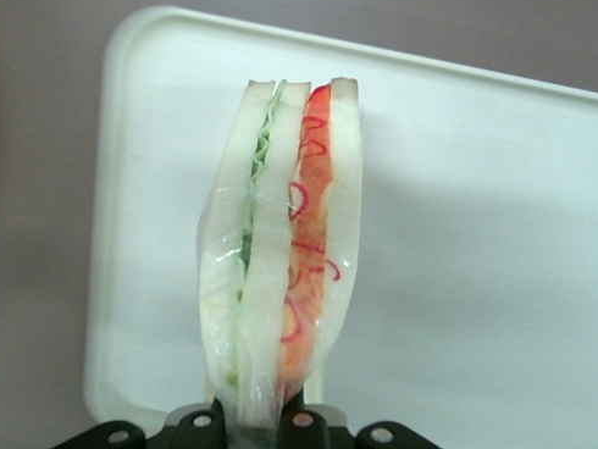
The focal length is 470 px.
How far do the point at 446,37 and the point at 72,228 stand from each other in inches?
9.37

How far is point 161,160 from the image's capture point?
26.9cm

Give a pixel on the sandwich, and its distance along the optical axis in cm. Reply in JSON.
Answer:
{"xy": [281, 300], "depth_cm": 14.7}

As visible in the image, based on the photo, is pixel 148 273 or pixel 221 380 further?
pixel 148 273

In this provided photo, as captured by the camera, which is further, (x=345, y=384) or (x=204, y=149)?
(x=345, y=384)

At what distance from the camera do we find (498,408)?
301 millimetres

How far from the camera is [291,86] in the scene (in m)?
0.187

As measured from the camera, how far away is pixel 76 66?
0.259 meters

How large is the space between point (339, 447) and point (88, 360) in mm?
249

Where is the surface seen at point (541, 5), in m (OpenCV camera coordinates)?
(0.122, -0.111, 0.239)

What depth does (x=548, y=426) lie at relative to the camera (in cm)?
30.3

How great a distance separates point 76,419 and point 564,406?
32.5 centimetres

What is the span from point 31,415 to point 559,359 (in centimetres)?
35.2

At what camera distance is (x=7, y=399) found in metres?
0.322

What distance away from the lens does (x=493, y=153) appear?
25.8cm

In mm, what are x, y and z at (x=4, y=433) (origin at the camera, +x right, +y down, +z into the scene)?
(-207, 147, 330)

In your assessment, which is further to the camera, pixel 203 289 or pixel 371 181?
pixel 371 181

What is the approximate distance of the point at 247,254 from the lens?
0.505 ft
